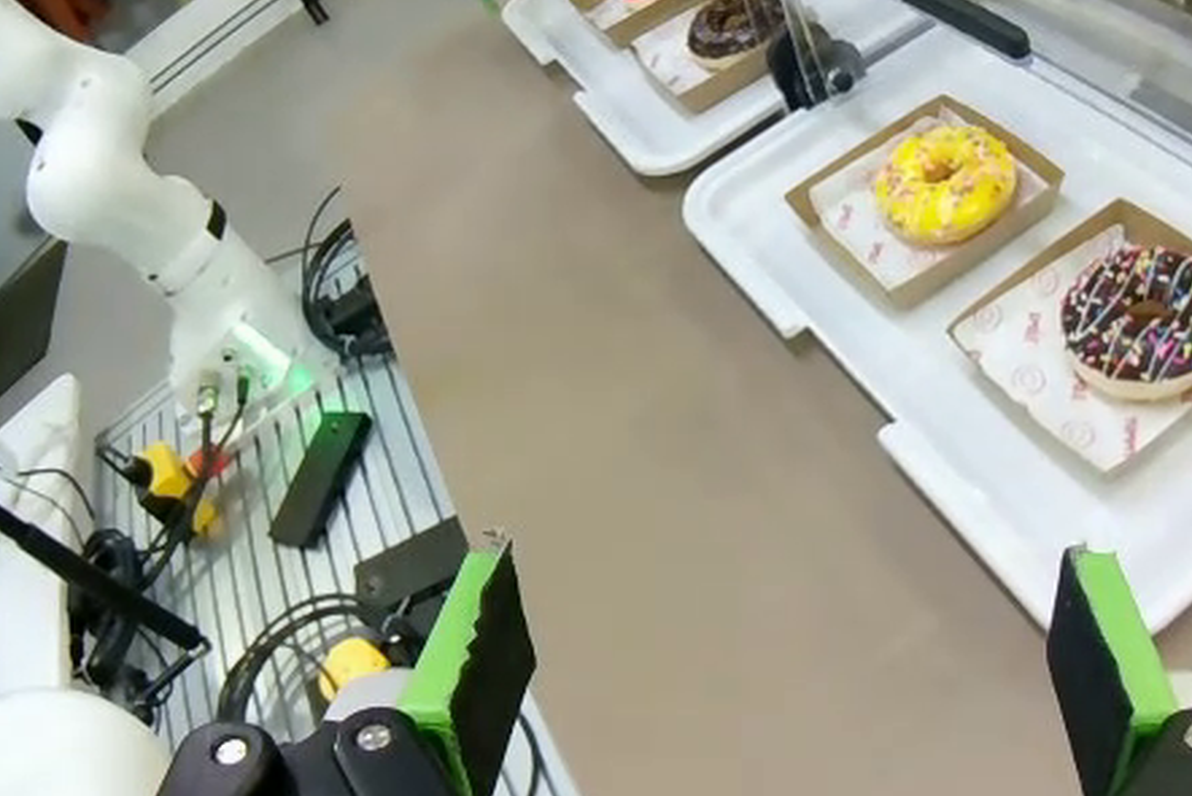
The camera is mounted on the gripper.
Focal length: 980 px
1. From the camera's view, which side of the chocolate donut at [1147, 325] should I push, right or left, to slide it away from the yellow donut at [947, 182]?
Left
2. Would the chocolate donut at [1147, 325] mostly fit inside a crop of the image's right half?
Yes
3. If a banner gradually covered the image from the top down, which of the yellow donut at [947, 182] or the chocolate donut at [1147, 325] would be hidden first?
The yellow donut
